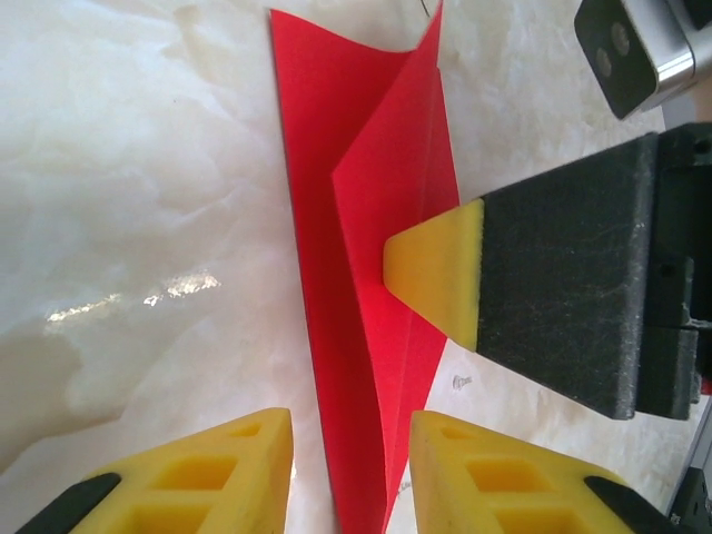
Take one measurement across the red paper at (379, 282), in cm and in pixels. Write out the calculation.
True span ≈ 16.8 cm
Edge pixels: (358, 45), (398, 485)
Apparent span = √((398 - 358)² + (485 - 45)²) = 442 px
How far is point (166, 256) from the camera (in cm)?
11.6
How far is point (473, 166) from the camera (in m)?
0.215
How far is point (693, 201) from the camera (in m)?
0.082
